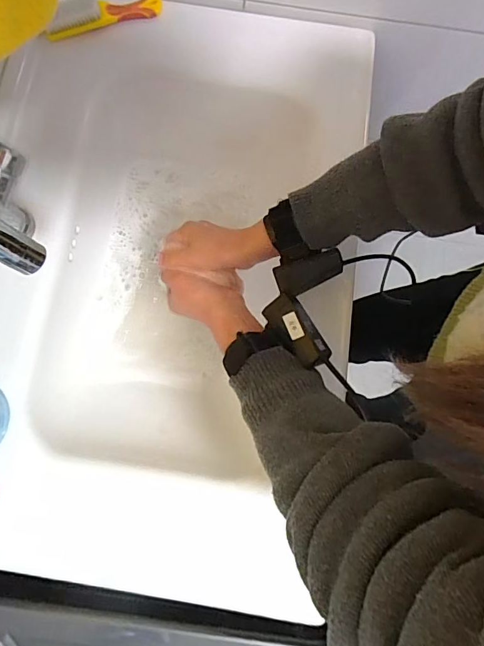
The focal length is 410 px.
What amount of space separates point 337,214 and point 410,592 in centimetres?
27.0

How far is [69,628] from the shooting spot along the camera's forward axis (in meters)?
0.47

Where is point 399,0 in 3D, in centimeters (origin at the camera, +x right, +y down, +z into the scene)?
(20.0, -41.2, 46.9)

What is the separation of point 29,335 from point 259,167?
39.1 cm

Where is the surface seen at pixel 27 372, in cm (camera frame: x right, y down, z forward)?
(-26.3, 5.2, 51.0)

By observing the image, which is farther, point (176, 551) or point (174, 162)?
point (174, 162)

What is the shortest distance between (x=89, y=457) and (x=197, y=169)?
40.2 cm

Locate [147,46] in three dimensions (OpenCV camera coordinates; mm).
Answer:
(-128, -378, 497)

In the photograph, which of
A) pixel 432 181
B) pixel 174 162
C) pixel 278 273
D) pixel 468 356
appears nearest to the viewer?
pixel 468 356

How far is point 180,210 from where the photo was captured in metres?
0.59

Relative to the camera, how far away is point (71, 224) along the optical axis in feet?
1.79

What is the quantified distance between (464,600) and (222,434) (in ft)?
1.15

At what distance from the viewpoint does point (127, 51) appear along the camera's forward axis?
490 mm

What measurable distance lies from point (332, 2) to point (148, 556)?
0.70 metres

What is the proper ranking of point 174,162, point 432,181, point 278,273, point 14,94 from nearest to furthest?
point 432,181 → point 278,273 → point 14,94 → point 174,162

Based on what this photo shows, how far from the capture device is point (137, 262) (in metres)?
0.58

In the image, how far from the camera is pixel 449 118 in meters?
0.31

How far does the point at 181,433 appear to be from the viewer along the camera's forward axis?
1.757 feet

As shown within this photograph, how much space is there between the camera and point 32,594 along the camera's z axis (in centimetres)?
46.4

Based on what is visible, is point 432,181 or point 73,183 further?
point 73,183

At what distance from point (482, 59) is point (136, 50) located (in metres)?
0.48

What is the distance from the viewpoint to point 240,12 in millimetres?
504

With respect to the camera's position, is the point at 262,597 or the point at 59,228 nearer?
the point at 262,597
